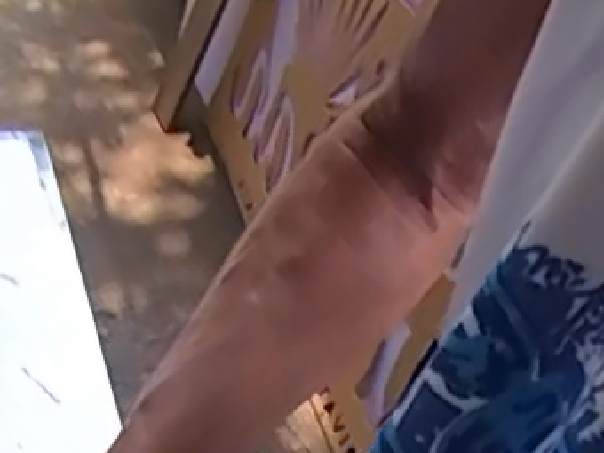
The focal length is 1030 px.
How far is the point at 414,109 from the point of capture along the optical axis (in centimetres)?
42.9

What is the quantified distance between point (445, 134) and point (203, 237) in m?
1.542

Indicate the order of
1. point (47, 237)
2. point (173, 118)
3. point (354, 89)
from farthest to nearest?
point (173, 118)
point (354, 89)
point (47, 237)

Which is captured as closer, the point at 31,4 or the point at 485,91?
the point at 485,91

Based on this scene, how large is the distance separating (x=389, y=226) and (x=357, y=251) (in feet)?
0.062

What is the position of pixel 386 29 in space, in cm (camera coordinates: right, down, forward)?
(13.2, -30.9, 163.4)

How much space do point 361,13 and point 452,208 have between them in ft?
4.129

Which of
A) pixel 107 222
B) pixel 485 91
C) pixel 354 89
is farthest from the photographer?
pixel 107 222

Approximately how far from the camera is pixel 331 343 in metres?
0.438

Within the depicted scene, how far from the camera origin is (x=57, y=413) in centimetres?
65.7

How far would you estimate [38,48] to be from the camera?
242.4 cm

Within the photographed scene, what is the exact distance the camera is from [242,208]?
80.14 inches

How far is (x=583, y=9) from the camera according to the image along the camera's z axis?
0.278 meters

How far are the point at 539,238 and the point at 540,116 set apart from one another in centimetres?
6.2

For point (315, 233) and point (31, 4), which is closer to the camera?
point (315, 233)

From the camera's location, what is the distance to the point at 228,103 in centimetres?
208.3

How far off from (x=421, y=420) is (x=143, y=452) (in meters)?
0.139

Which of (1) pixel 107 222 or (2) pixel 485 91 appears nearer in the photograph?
(2) pixel 485 91

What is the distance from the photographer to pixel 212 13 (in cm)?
201.3

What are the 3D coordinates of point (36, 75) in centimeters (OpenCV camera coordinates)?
(-59.7, -33.9, 230.7)

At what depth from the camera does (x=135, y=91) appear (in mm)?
2302

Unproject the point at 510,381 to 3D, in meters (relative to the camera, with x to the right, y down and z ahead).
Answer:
(0.054, 0.040, 0.267)

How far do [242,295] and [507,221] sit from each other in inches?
5.31
